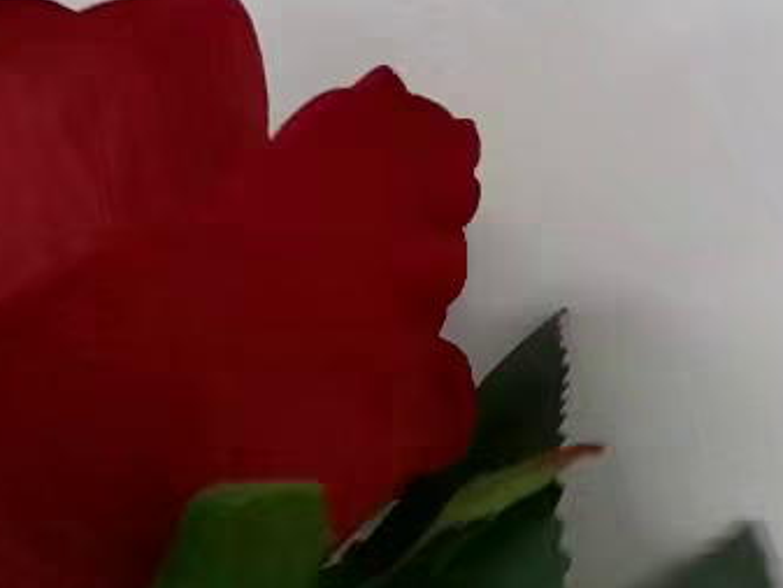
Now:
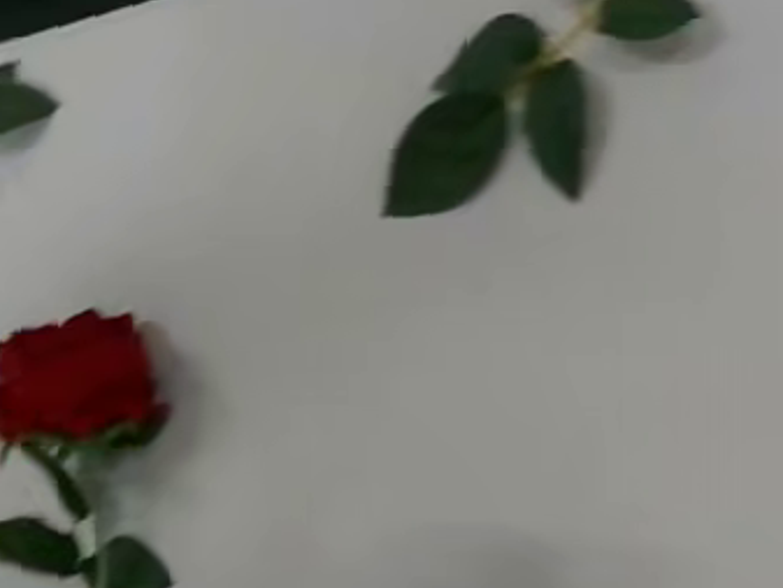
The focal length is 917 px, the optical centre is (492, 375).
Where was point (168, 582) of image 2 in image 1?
out of view
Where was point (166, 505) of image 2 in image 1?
out of view
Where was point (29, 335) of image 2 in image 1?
out of view
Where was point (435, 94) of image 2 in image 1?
out of view
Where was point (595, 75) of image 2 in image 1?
out of view
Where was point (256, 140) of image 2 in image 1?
out of view
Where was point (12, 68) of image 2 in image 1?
out of view
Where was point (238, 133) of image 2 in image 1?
out of view
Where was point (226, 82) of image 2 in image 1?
out of view
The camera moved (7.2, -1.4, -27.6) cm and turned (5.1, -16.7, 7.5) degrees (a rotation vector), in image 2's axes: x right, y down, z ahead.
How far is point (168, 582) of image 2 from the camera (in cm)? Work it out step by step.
Same point in image 1: out of view, so can't triangulate
Estimated depth ≈ 46.4 cm
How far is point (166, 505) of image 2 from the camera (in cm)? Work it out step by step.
Same point in image 1: out of view, so can't triangulate
Estimated depth ≈ 47.3 cm
